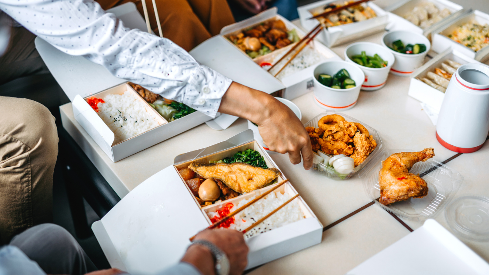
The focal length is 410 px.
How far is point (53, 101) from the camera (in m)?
1.092
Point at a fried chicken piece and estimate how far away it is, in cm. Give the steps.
Position in the image: (402, 177)
Edge pixels: (382, 203), (428, 148)
Apparent span = sqrt((428 - 382)^2 + (203 - 148)^2) = 72 px
Physical span ≈ 12.6 cm
Distance = focal length * physical span / apparent span = 410 * 12.6 / 72 = 71.8 cm
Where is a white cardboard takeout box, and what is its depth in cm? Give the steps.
Position in the image: (182, 218)
Edge pixels: (92, 227), (309, 207)
Apparent span = sqrt((309 - 92)^2 + (227 - 207)^2) = 218 px
Physical span ≈ 35.5 cm
Distance = focal length * physical span / apparent span = 410 * 35.5 / 218 = 66.8 cm
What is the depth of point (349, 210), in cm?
72.4
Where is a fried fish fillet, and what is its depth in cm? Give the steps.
Position in the image: (236, 175)
Edge pixels: (188, 167), (274, 179)
Apparent span = sqrt((274 - 188)^2 + (179 - 167)^2) = 87 px
Physical span ≈ 15.3 cm
Distance = focal length * physical span / apparent span = 410 * 15.3 / 87 = 72.1 cm
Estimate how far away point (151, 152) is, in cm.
83.8
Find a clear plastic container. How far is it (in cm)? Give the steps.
Position in the image: (415, 206)
Edge pixels: (363, 183), (456, 191)
Apparent span = sqrt((456 - 363)^2 + (191 - 183)^2) = 93 px
Physical span ≈ 16.8 cm
Distance = focal length * physical span / apparent span = 410 * 16.8 / 93 = 74.1 cm
